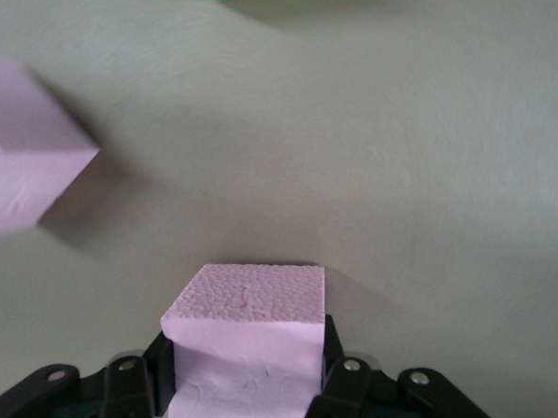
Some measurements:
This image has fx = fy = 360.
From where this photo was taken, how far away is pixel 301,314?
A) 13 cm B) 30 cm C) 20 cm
A)
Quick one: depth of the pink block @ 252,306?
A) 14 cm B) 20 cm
A)
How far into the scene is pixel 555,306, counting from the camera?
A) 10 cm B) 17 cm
B)
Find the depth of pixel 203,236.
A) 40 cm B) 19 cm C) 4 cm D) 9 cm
B)
